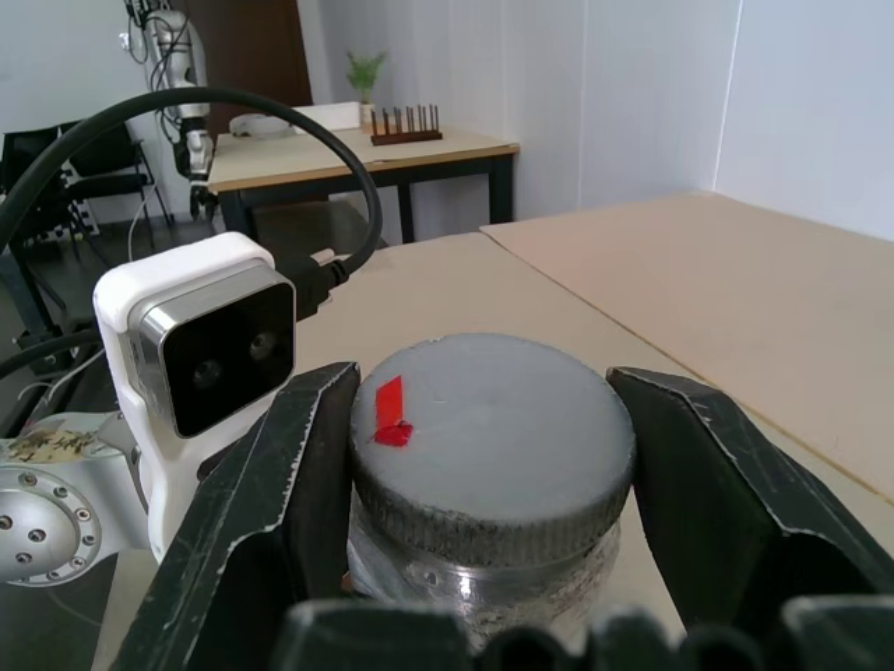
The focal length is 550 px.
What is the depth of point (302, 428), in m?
0.070
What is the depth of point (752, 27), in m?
0.787
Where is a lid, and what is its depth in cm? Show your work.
Pixel: (485, 435)
Opposite edges: (354, 450), (633, 450)
Span in the image = 633 - 354 = 279 px
Actual span: about 4.2 cm
Distance = focal length * actual span / span in the image = 550 * 4.2 / 279 = 8.3 cm
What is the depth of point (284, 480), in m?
0.063
